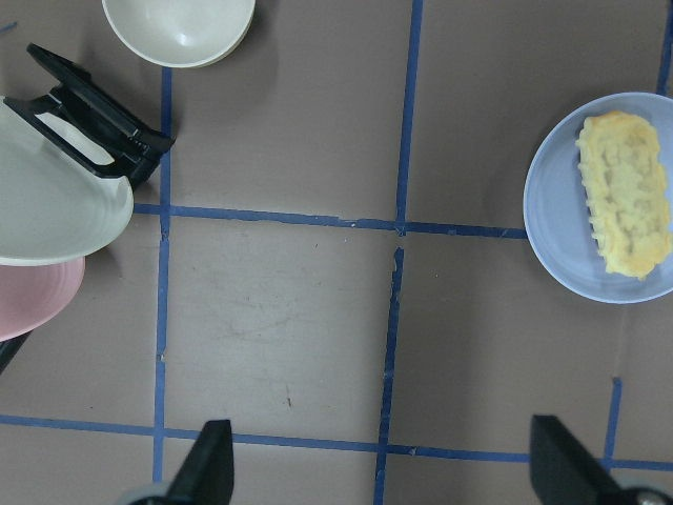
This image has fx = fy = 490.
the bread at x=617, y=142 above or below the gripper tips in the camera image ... above
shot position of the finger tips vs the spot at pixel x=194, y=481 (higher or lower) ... higher
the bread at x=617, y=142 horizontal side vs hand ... right
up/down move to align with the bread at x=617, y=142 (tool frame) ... 13 cm up
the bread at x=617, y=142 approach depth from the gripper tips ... 29 cm
